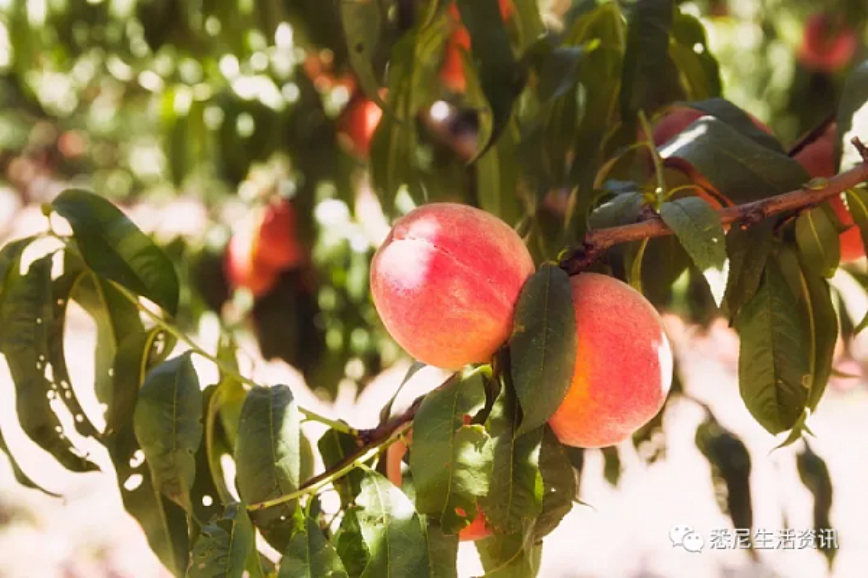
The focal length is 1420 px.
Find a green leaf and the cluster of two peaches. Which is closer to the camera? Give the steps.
Green leaf: pixel (405, 109), depth ≈ 78.9 cm
Cluster of two peaches: pixel (475, 317), depth ≈ 57.1 cm
Compare the depths: 57.1 < 78.9
Closer: cluster of two peaches
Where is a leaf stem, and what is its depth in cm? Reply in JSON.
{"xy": [222, 363], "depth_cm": 64.8}
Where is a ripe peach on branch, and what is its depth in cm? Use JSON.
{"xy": [449, 283], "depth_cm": 57.7}
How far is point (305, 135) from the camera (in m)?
1.049
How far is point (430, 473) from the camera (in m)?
0.552
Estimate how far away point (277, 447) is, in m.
0.587
